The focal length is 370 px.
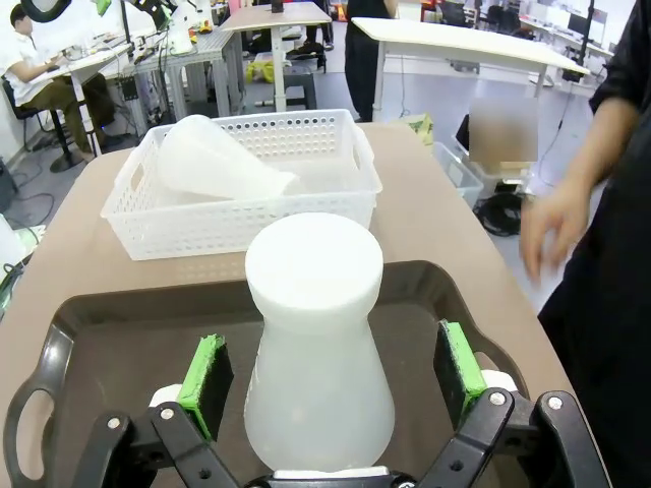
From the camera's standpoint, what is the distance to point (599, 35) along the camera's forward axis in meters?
3.13

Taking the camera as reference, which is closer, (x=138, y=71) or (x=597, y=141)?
(x=597, y=141)

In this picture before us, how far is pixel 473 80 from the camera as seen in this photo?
3.63 meters

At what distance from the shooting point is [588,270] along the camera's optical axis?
0.36m

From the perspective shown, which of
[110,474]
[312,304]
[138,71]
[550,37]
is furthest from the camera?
[550,37]

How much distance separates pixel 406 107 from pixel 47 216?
9.326 ft

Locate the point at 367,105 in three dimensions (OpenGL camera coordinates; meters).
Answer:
(0.209, 0.745, -1.755)

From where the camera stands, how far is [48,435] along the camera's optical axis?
0.23m

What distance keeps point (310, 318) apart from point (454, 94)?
367.4cm

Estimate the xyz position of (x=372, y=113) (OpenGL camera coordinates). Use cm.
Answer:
(23.1, 69.1, -173.2)

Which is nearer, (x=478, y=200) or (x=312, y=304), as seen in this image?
(x=312, y=304)

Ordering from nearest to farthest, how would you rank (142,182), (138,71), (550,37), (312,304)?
(312,304)
(142,182)
(138,71)
(550,37)

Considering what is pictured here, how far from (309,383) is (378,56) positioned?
5.050 feet

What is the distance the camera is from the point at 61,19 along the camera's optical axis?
5.974ft

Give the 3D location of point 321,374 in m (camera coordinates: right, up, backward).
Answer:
(-0.002, -0.049, -0.143)

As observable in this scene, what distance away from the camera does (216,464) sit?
0.241 feet

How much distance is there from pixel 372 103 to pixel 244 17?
1.11 m

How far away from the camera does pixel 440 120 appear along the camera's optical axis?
8.862ft

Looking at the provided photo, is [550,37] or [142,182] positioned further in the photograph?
[550,37]

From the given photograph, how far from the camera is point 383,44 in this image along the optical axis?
1259mm

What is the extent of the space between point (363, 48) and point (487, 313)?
4.963 feet

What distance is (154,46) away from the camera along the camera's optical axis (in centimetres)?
195.7

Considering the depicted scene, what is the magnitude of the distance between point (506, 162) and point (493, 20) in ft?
13.41
